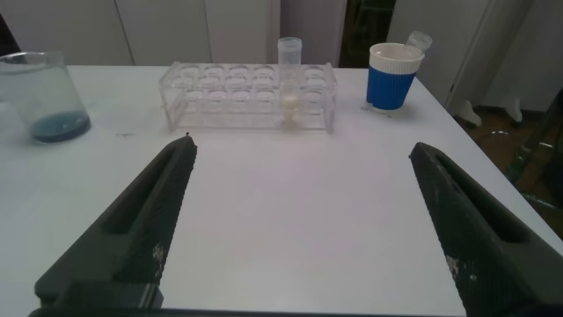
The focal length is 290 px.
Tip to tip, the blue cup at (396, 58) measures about 10.4 cm.
